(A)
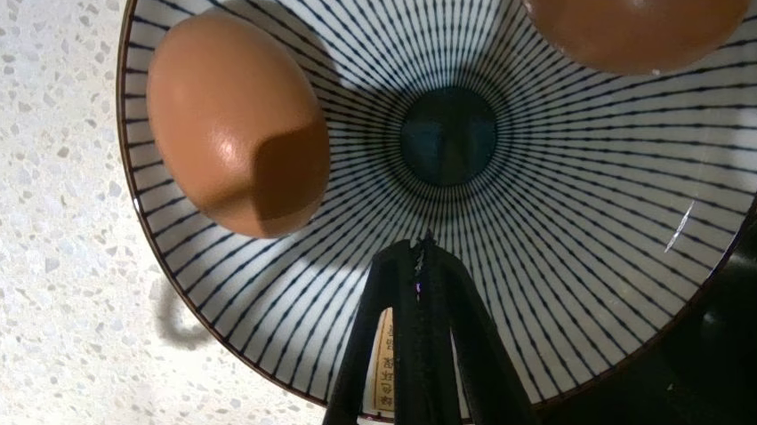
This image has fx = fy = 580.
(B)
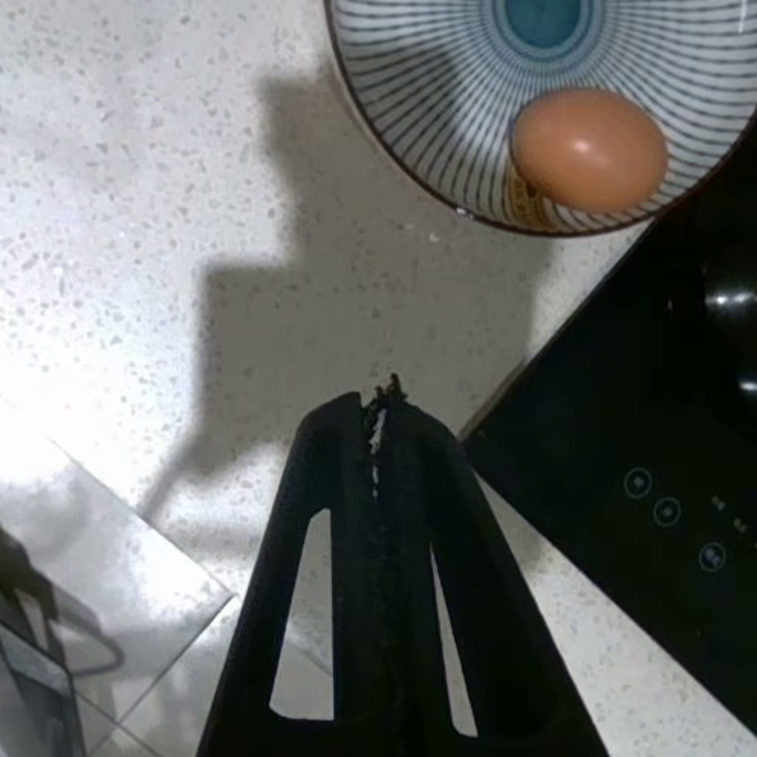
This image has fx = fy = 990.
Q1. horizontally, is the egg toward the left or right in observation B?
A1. right

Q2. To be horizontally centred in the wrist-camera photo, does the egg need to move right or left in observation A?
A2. right

